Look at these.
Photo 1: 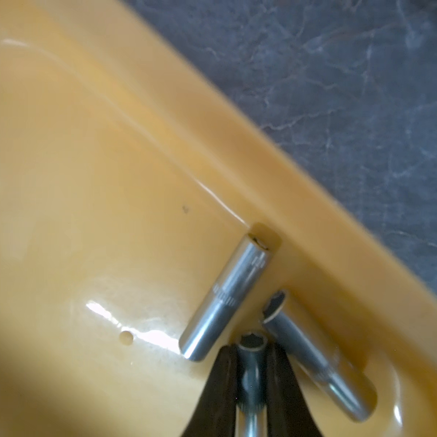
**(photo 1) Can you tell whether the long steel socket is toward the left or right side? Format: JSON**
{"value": "right"}

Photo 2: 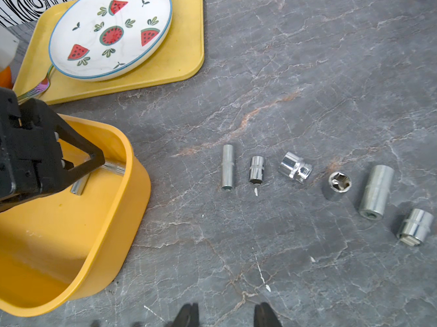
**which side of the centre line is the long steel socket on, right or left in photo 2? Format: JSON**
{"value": "right"}

